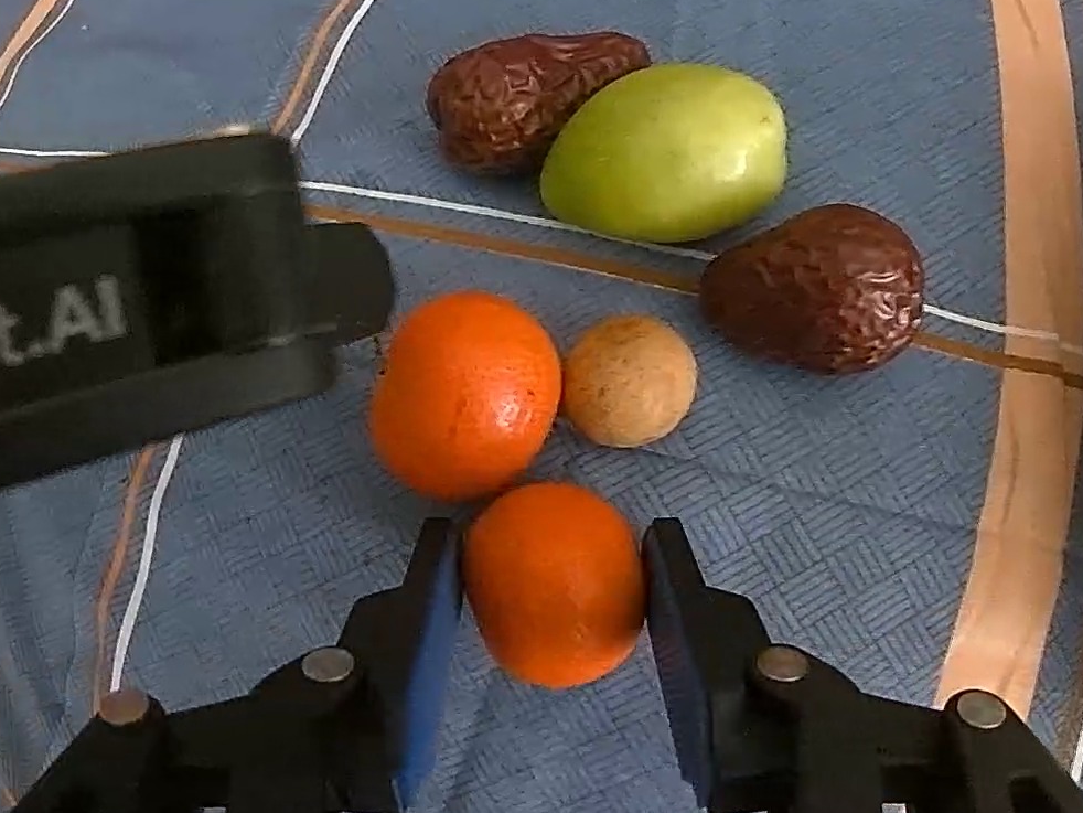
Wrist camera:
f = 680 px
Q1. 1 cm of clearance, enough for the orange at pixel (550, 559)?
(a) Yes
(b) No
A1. (b)

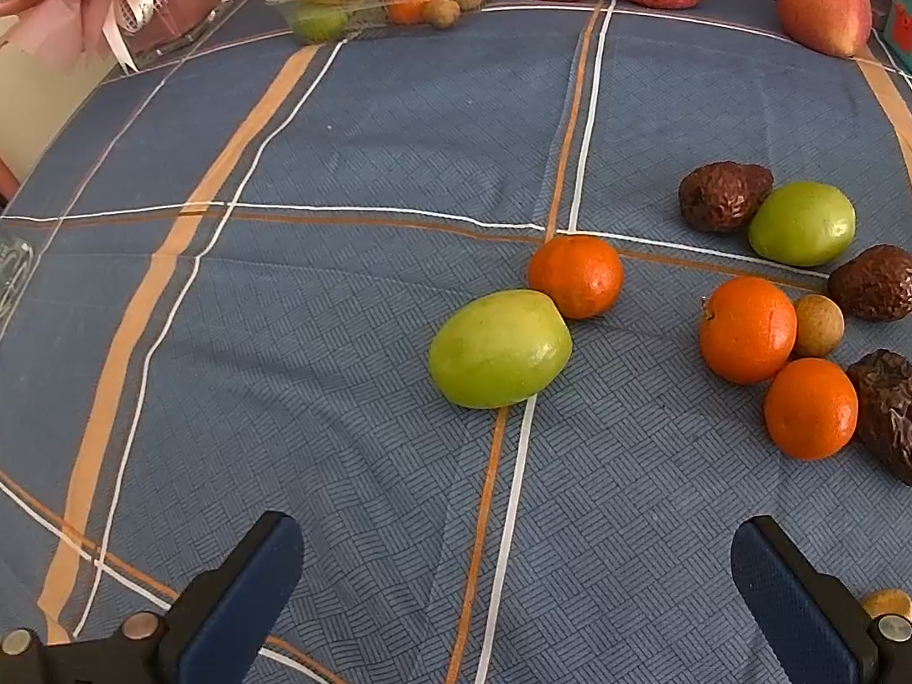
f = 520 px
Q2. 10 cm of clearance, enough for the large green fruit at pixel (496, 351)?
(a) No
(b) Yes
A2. (b)

